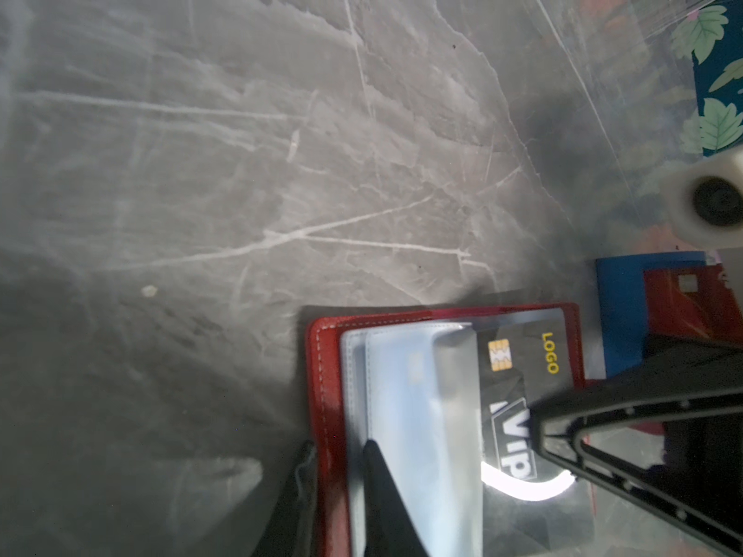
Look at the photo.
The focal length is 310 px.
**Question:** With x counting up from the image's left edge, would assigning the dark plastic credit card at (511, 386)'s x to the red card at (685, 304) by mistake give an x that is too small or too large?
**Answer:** too small

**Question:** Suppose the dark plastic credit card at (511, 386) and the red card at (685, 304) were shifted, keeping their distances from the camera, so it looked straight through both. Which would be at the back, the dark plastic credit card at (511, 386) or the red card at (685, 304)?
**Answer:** the red card

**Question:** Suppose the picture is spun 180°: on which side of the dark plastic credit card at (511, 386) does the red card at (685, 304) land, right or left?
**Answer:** left

